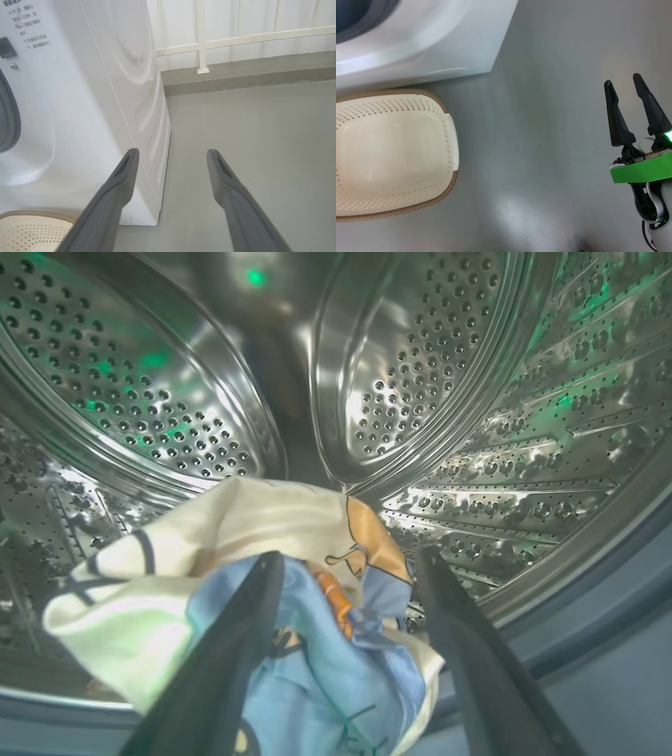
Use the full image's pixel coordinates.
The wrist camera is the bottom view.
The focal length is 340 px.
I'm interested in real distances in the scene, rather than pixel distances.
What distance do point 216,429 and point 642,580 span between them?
14.51 inches

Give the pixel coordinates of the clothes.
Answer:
[205,560]

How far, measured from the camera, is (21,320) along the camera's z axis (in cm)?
30.5

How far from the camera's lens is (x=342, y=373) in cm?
35.7

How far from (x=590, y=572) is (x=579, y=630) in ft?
0.072

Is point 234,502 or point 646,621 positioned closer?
point 646,621

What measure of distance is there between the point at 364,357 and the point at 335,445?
0.096 metres

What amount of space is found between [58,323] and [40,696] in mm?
324

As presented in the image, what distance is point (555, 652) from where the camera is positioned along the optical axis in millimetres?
113

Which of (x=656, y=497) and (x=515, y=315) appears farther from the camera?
(x=515, y=315)

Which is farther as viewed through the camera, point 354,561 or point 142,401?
point 142,401

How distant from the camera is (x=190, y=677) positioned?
6.5 centimetres

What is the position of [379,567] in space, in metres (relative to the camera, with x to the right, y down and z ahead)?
(0.023, 0.033, 0.173)

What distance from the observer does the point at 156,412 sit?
358 mm

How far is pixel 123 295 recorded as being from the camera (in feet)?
1.007

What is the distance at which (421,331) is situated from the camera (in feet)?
1.110

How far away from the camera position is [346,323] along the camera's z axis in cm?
33.2

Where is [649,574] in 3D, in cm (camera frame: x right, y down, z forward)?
(10.0, 2.2, 9.8)
